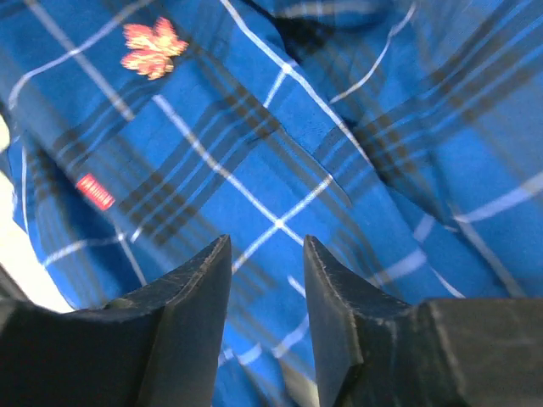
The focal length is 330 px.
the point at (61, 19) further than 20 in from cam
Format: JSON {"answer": false}
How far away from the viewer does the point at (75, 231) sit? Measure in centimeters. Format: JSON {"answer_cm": 24.6}
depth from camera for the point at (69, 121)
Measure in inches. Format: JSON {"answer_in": 9.0}
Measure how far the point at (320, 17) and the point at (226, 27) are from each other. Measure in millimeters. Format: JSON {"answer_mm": 58}
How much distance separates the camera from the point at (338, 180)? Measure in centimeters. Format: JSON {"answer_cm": 20.4}
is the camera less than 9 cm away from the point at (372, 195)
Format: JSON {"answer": false}
